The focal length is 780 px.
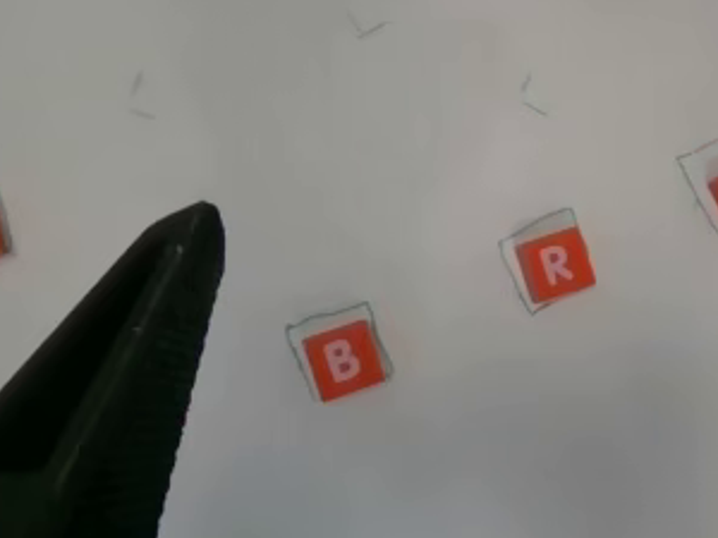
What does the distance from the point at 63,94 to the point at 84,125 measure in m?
0.017

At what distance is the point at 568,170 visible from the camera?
0.378 metres

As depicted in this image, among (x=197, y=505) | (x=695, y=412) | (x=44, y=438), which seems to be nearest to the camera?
(x=44, y=438)

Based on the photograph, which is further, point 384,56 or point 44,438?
point 384,56

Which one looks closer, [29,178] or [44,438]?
[44,438]

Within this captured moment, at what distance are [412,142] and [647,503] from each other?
0.213m

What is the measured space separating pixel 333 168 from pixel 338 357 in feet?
0.292

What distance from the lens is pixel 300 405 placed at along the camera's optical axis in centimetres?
35.9

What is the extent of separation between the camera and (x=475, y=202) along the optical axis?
0.373 metres

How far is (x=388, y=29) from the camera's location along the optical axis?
0.374m

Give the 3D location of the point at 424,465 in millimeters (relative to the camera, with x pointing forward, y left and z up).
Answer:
(363, -32, -92)

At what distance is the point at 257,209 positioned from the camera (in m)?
0.363

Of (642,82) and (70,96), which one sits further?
(642,82)

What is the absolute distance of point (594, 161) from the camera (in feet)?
1.247

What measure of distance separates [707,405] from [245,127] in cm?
26.7

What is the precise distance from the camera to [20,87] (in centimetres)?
35.7

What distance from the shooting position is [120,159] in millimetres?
359

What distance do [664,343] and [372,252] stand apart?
0.155m

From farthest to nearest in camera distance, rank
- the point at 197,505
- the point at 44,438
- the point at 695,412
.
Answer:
the point at 695,412, the point at 197,505, the point at 44,438

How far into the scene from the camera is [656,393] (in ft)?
1.232

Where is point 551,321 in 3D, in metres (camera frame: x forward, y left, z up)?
(0.373, -0.096, -0.026)

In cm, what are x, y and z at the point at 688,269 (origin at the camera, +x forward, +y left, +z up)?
(38.1, -17.0, 0.0)

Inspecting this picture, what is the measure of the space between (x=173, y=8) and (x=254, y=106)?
0.058 meters
